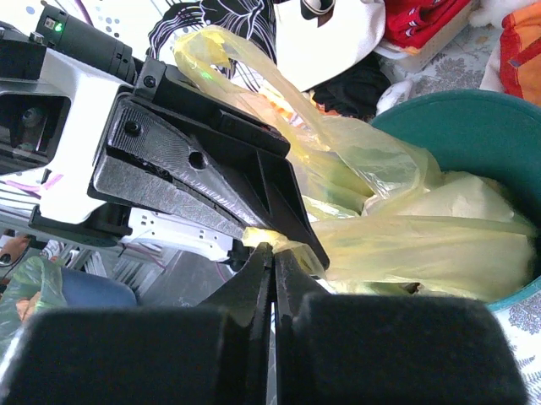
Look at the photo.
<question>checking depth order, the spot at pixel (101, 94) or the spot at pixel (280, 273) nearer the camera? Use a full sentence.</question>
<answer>The nearer to the camera, of the spot at pixel (101, 94) and the spot at pixel (280, 273), is the spot at pixel (280, 273).</answer>
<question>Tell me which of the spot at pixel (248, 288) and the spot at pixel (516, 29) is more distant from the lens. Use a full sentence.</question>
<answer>As for the spot at pixel (248, 288) and the spot at pixel (516, 29), the farther away is the spot at pixel (516, 29).</answer>
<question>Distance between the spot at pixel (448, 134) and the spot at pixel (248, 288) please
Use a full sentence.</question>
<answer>The direct distance between the spot at pixel (448, 134) and the spot at pixel (248, 288) works out to 401 millimetres.</answer>
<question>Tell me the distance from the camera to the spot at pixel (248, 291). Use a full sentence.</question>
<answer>The depth at the spot at pixel (248, 291) is 88 millimetres.</answer>
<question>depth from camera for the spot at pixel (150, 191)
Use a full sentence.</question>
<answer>By my estimate, the spot at pixel (150, 191) is 144 millimetres from the camera.</answer>
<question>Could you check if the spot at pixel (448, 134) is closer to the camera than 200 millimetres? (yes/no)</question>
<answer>No.</answer>
